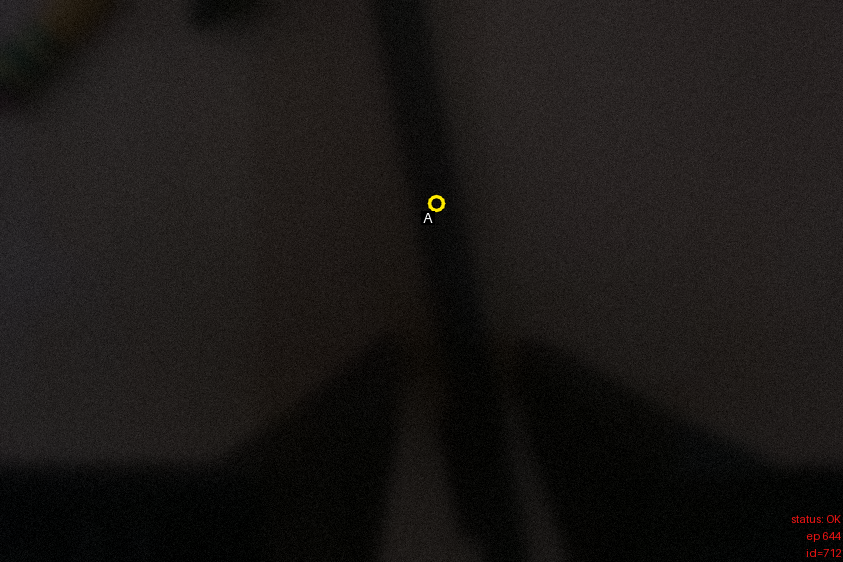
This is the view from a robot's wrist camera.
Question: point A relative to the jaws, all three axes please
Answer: left: 7mm, up: 35mm, back: 2mm

